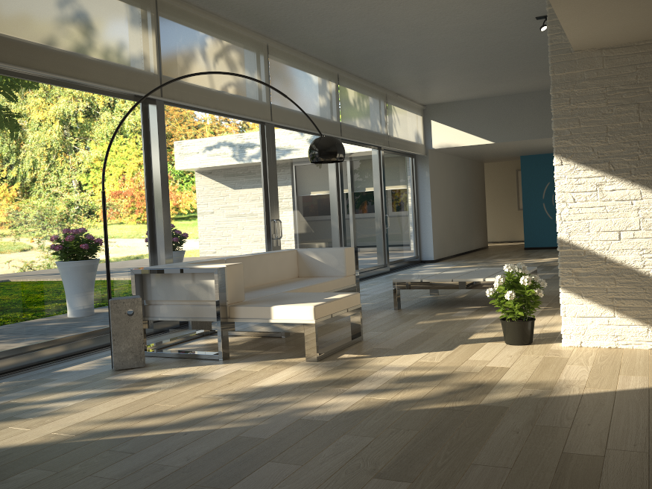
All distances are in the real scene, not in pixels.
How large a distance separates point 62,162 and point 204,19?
2.26 m

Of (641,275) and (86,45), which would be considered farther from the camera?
(86,45)

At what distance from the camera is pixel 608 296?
4255 mm

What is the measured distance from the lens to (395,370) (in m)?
3.99

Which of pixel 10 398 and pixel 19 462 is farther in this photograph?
pixel 10 398

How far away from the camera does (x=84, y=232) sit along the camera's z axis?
5.27m

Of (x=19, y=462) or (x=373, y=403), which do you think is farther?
(x=373, y=403)

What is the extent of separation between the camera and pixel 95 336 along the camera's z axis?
532cm

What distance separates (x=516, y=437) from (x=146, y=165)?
14.0ft

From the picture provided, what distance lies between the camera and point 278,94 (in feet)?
25.4

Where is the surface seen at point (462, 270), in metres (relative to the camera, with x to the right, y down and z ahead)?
(1.50, 0.28, 7.22)

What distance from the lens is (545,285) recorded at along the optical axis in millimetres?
4582

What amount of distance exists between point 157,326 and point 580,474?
3413mm

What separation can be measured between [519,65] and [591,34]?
19.7 ft

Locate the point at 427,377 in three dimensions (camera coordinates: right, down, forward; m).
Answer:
(0.58, 0.76, 3.78)

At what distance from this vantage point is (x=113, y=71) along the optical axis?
5.38 metres

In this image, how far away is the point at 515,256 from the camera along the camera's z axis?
13.4 metres

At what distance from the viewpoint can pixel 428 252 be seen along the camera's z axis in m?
12.8

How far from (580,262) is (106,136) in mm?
3824

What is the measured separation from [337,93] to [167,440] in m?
6.99

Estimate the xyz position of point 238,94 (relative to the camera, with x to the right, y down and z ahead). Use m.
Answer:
(-0.92, -1.59, 6.99)

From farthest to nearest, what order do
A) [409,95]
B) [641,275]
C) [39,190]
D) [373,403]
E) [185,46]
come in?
[409,95], [185,46], [39,190], [641,275], [373,403]

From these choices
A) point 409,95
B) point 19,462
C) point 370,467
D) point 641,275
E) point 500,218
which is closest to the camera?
point 370,467
